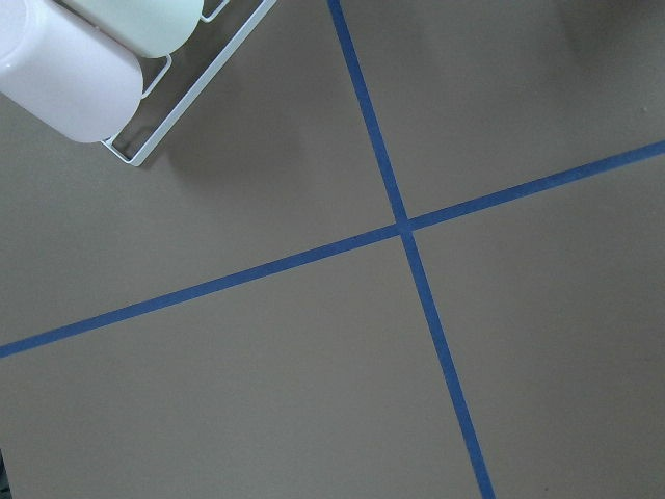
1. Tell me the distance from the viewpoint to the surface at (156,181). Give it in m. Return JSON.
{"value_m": 0.429}
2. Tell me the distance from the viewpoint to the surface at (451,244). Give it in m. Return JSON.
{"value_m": 0.401}
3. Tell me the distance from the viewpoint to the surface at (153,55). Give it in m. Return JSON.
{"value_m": 0.344}
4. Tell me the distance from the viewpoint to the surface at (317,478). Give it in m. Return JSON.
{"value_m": 0.407}
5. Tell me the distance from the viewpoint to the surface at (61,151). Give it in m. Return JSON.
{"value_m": 0.440}
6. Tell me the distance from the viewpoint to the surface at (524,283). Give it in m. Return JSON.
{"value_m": 0.394}
